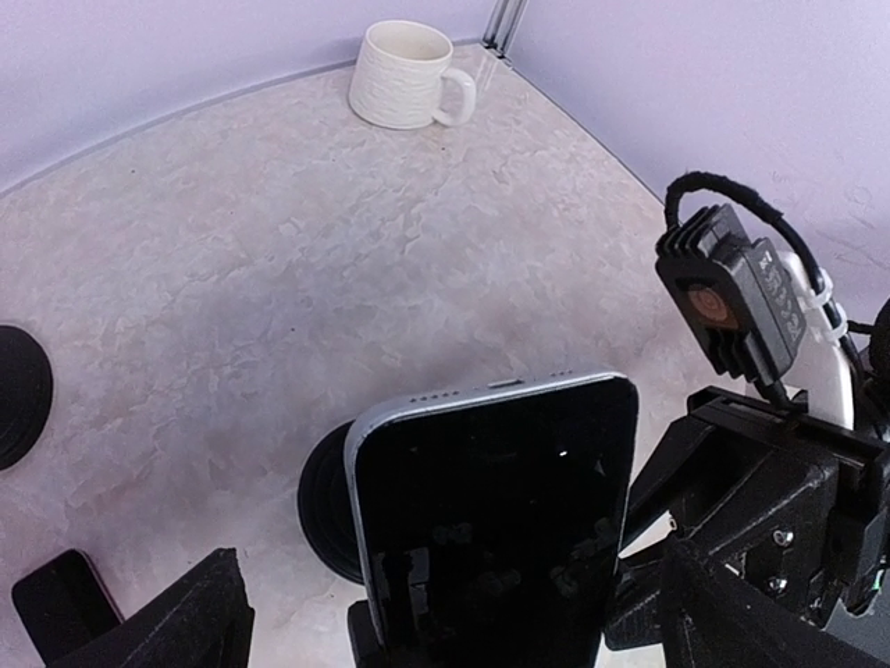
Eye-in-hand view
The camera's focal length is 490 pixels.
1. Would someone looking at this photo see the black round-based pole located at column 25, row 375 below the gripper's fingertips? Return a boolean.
False
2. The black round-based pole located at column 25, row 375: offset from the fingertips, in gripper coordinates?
Left 29.7 centimetres / down 5.1 centimetres / forward 15.7 centimetres
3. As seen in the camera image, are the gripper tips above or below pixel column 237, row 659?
Above
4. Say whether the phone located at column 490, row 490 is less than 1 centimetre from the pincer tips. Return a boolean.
False
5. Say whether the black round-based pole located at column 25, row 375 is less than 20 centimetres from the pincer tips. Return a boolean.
False
